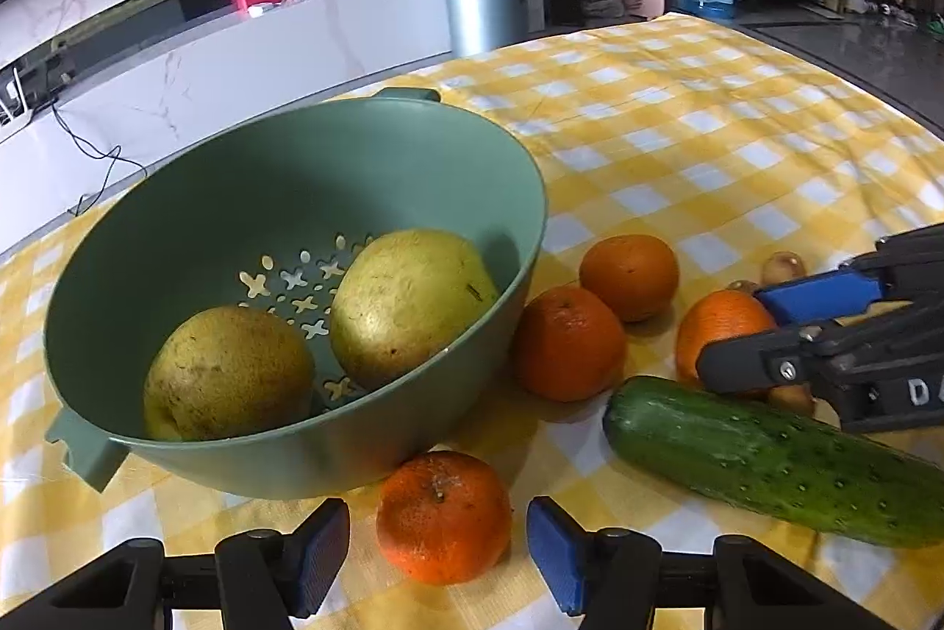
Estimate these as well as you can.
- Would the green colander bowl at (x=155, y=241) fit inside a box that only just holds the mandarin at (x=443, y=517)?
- No
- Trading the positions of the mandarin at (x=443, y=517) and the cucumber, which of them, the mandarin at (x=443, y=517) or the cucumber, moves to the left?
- The cucumber
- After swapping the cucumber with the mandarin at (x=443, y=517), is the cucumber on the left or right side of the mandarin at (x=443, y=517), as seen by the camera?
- Left
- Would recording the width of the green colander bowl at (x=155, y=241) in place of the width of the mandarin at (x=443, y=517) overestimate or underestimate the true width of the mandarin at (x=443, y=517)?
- Overestimate
